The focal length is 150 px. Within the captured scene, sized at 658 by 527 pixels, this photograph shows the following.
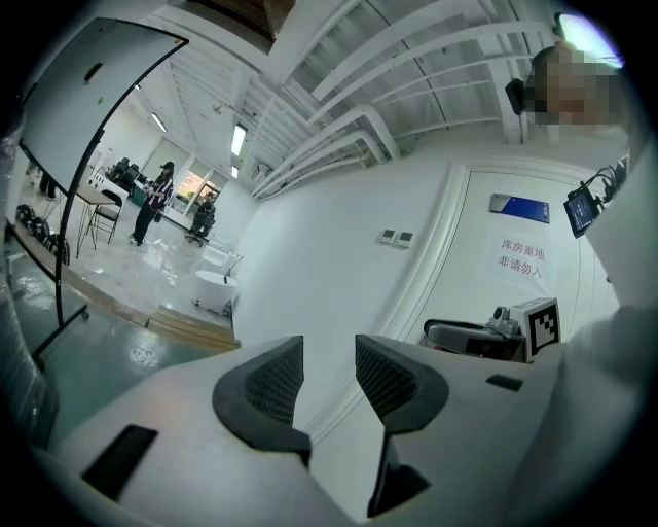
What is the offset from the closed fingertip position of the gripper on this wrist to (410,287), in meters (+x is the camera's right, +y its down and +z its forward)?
(0.352, 0.061, 0.516)

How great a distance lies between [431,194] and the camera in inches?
29.87

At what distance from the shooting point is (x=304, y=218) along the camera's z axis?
1.817m

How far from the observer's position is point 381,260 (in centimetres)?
81.6

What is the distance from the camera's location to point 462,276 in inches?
20.10

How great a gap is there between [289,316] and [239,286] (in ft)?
6.287

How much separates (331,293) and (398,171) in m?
1.042

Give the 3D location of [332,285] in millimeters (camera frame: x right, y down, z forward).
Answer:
(29, 157, 997)

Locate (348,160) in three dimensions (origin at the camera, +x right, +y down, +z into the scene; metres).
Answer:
(0.201, -1.027, 1.402)

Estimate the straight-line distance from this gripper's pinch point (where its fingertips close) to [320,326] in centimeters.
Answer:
86.8

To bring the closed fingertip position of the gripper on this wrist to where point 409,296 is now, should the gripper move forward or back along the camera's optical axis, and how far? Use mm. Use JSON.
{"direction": "forward", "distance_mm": 505}

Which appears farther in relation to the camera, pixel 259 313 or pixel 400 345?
pixel 259 313

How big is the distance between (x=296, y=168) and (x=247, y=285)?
6.348ft

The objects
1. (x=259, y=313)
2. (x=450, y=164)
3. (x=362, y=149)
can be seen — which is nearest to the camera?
(x=450, y=164)

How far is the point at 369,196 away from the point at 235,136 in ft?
8.034

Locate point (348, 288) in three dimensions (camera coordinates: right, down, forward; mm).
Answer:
(116, 160, 896)

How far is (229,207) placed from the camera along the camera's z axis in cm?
461.9

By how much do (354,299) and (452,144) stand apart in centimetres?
127.4

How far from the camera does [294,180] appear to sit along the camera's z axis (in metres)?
2.515

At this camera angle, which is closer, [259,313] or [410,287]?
[410,287]

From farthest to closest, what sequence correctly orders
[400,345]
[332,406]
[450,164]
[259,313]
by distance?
[259,313]
[450,164]
[332,406]
[400,345]

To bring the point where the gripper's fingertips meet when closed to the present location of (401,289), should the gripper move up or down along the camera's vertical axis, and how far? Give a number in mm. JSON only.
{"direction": "down", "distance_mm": 73}

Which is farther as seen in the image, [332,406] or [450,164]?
[450,164]

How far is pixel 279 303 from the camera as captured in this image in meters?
1.360

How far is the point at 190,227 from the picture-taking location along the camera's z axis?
3.786 meters

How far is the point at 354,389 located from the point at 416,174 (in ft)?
4.306

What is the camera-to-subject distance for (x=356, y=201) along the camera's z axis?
4.069ft
